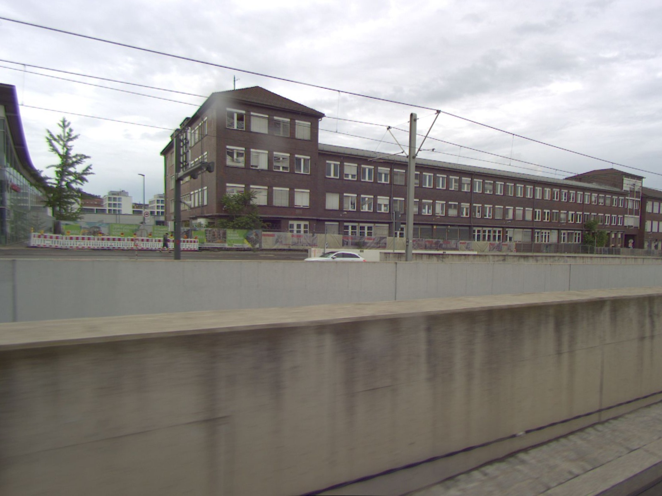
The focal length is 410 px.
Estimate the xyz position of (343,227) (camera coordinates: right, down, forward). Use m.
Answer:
(1.65, -2.53, 52.58)

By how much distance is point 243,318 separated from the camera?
11422 mm

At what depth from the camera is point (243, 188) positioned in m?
44.5

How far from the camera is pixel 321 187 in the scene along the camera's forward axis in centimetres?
5052

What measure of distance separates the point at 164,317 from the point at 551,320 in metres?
9.58

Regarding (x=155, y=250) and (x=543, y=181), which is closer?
(x=155, y=250)

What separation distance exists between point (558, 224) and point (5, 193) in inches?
3229

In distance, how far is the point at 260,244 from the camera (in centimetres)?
4269

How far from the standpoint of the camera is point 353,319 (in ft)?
43.4

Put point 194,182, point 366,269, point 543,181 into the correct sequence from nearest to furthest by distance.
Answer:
point 366,269, point 194,182, point 543,181

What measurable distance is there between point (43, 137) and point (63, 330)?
39233 millimetres

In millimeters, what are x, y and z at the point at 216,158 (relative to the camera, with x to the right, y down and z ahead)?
(-12002, -9043, 43143)

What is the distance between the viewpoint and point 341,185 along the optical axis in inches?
2055

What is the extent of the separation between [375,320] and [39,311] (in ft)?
30.0

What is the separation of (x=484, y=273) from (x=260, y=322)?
9409mm

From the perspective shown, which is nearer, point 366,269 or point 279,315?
point 279,315

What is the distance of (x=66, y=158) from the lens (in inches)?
1621

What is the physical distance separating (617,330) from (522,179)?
7503cm

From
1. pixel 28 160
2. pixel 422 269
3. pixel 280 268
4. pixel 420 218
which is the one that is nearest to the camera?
pixel 280 268

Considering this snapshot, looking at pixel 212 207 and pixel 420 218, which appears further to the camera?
pixel 420 218

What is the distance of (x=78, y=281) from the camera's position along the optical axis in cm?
950

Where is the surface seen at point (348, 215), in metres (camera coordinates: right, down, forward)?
(2.33, -3.98, 52.65)

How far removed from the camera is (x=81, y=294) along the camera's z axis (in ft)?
31.3
